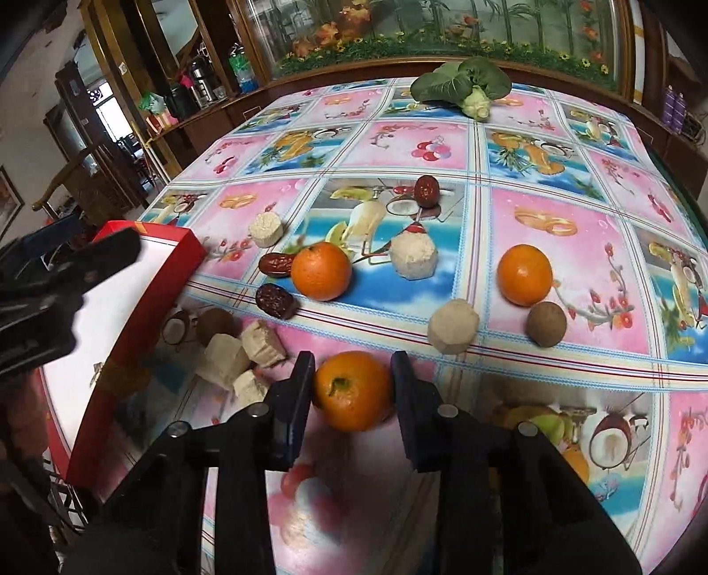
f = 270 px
Which has more distance from the camera: pixel (231,123) or pixel (492,172)? Answer in JSON.
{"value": "pixel (231,123)"}
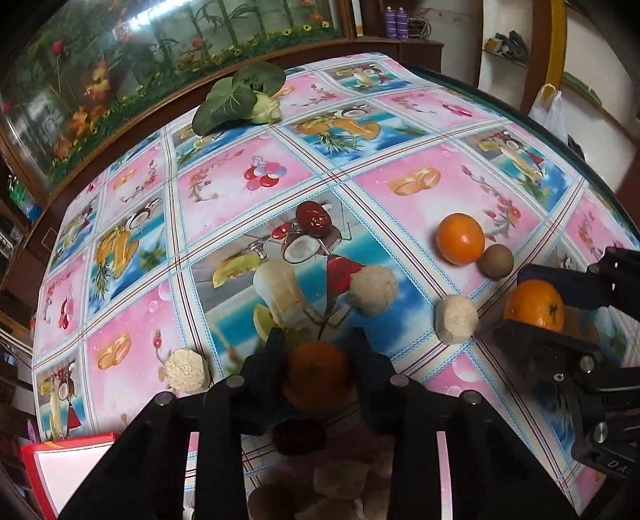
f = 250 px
Which has more distance from the camera: pixel (325,396) or pixel (269,243)? Answer in JSON.
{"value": "pixel (269,243)"}
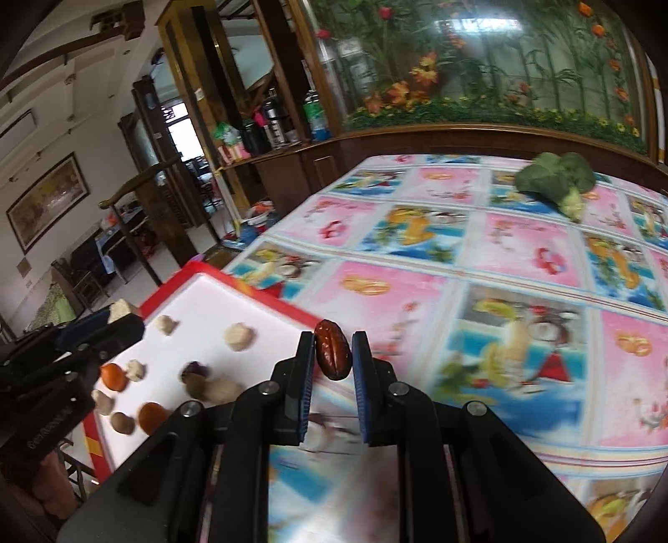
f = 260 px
Which has more distance from the camera: pixel (414,341) or pixel (329,354)? Answer in JSON.
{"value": "pixel (414,341)"}
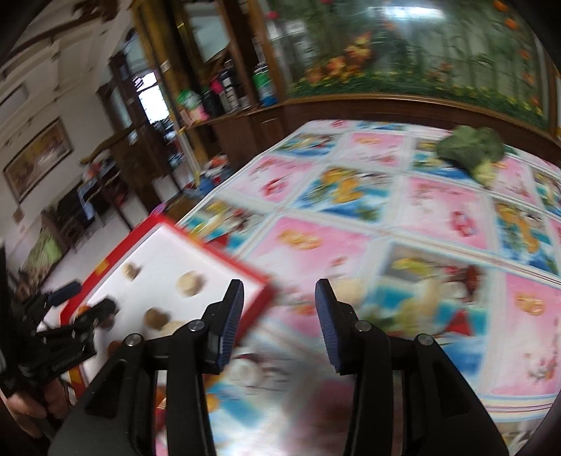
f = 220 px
Which has more distance from the camera: pixel (156,284) or pixel (202,71)? Answer in JSON.
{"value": "pixel (202,71)"}
